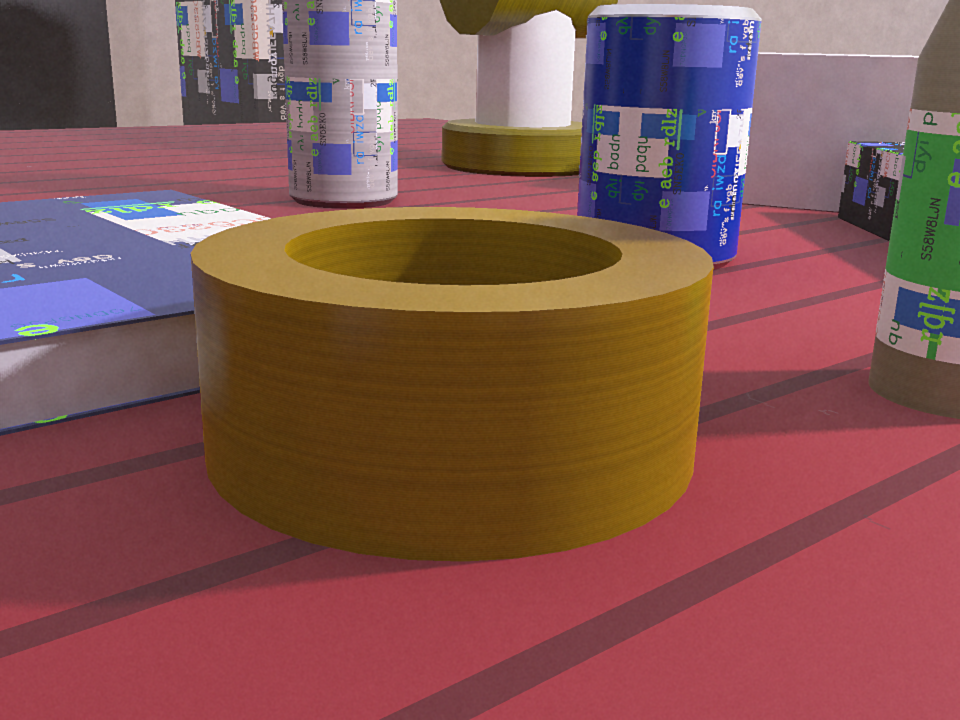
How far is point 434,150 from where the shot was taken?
0.907 meters

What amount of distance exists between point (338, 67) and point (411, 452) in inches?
16.33

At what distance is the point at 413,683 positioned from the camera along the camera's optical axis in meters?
0.145

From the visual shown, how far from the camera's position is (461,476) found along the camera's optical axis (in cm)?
17.4

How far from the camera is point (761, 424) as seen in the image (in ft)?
0.821

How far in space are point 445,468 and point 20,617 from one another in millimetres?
75

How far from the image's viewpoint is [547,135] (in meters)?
0.722

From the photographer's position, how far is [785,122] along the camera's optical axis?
59.7 centimetres

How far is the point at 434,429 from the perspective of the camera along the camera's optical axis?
0.172 m

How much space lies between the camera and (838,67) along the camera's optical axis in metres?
0.575

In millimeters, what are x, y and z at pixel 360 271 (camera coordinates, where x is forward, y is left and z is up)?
(251, 31, 23)

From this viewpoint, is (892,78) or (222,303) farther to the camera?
(892,78)

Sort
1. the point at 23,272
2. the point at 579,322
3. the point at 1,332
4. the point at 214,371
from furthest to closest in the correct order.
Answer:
the point at 23,272 → the point at 1,332 → the point at 214,371 → the point at 579,322

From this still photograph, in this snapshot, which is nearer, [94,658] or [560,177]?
[94,658]

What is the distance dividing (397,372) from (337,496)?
2.8 centimetres

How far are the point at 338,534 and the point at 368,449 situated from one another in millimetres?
19

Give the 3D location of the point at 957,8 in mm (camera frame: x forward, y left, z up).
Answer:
(243, -120, 88)
